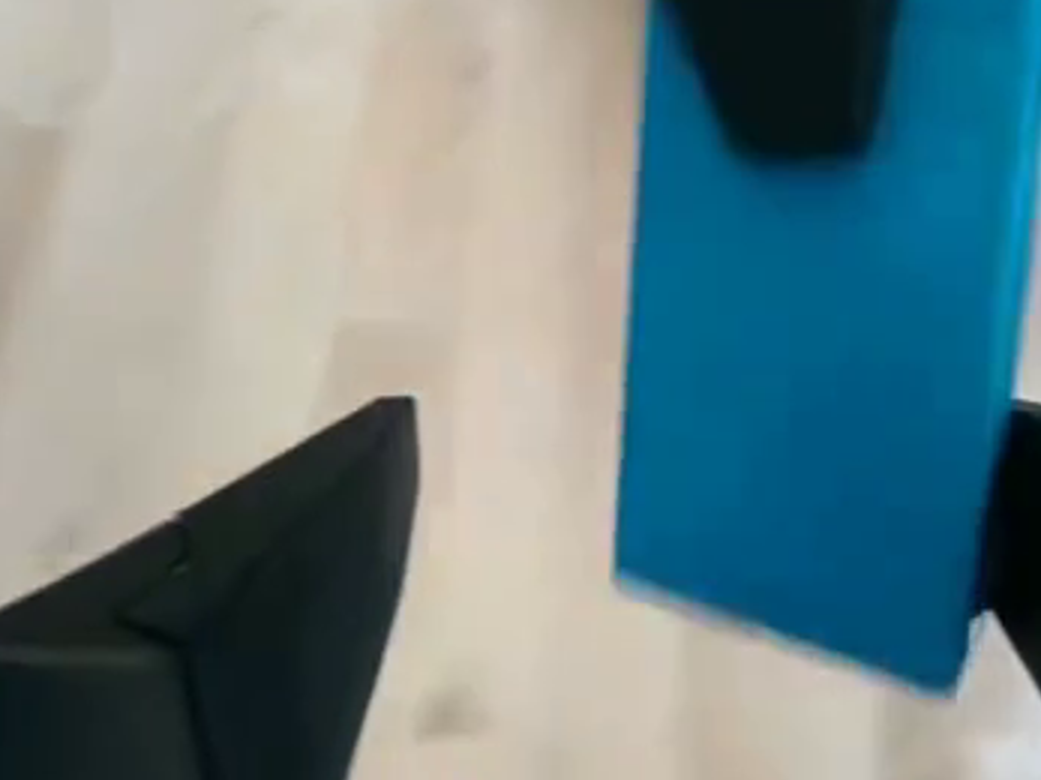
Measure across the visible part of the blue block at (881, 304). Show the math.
True span: about 3.5 cm
Opposite edges: (633, 269), (1019, 324)
Span in the image = sqrt((1019 - 633)^2 + (324 - 269)^2) = 390 px
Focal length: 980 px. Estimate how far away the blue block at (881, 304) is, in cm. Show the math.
Depth = focal length * true span / span in the image = 980 * 3.5 / 390 = 8.8 cm
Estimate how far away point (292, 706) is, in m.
0.074
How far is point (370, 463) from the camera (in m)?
0.090
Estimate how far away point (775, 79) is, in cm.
8.2
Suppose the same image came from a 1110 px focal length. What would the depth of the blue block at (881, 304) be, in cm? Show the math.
Depth = focal length * true span / span in the image = 1110 * 3.5 / 390 = 10.0 cm
